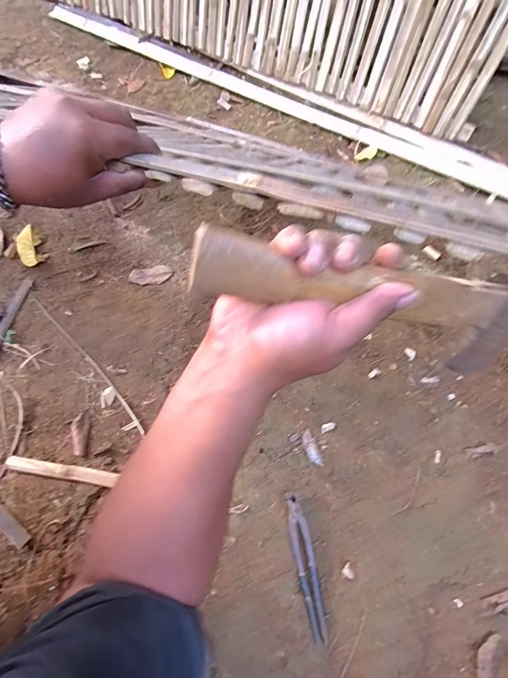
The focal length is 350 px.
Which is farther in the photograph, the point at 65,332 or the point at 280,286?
the point at 65,332

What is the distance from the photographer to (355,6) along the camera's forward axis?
40.63 inches

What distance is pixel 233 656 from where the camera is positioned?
1.739 ft

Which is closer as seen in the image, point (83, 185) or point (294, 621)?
point (83, 185)

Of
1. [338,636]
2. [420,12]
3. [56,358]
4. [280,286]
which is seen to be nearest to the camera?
[280,286]

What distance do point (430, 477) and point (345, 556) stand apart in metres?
0.212

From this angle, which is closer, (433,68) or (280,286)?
(280,286)

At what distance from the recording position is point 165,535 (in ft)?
0.792

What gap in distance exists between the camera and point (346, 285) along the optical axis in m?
0.223

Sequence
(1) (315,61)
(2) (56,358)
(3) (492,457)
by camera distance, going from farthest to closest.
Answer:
1. (1) (315,61)
2. (2) (56,358)
3. (3) (492,457)

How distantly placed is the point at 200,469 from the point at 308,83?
136.4 centimetres

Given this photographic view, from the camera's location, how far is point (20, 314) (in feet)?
2.588

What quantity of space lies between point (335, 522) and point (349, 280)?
544 mm

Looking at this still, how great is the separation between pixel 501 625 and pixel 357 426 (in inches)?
14.69

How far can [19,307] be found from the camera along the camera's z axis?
31.35 inches

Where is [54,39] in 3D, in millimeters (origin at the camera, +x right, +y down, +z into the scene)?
(-733, -1102, 1311)

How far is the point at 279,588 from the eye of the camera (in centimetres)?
56.6

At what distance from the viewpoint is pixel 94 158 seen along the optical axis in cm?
28.6

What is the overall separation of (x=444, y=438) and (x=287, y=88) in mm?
1227

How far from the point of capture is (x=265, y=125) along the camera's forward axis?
114.3 cm

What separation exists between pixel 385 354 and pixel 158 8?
152.0 centimetres

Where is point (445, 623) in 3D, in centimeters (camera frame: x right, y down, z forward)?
(31.1, 46.2, 55.8)

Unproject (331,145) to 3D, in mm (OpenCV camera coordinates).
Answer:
(247, -616, 1123)
